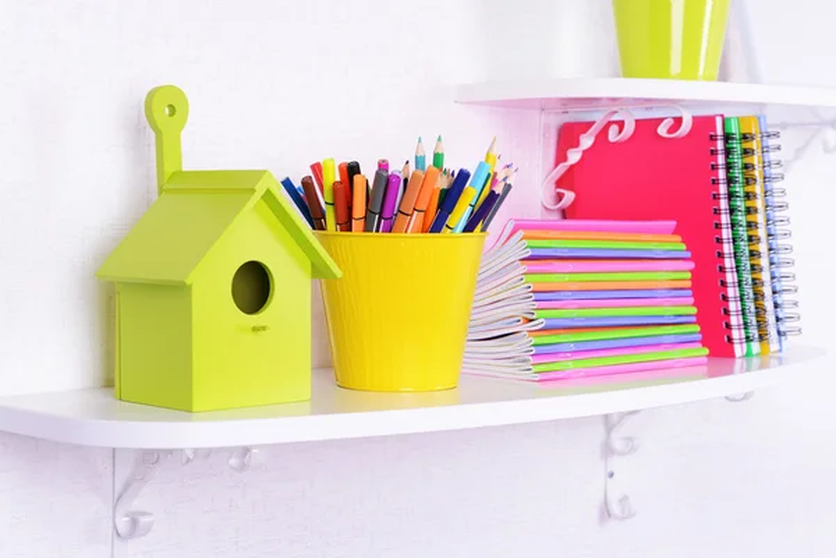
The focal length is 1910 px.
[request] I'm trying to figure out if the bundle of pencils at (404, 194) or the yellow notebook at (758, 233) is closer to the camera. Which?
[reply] The bundle of pencils.
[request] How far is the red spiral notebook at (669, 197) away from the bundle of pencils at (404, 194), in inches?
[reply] 14.7 in.
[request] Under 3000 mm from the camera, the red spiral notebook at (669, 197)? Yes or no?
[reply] Yes.
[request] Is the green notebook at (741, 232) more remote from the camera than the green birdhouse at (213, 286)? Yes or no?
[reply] Yes.
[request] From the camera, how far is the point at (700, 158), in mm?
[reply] 1709 mm.
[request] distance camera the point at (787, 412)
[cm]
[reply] 197.2 cm.
